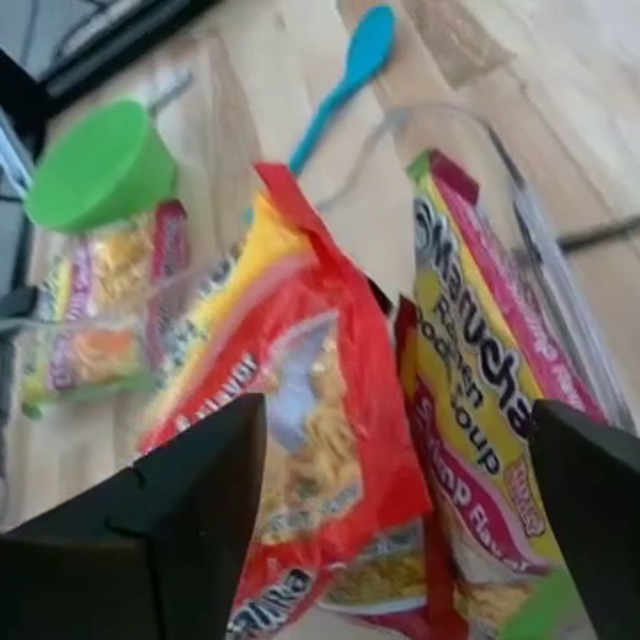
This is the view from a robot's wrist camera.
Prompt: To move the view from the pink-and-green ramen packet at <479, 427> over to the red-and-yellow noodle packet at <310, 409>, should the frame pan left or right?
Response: Left.

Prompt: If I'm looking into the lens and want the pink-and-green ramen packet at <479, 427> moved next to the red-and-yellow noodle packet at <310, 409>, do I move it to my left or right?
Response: Right.

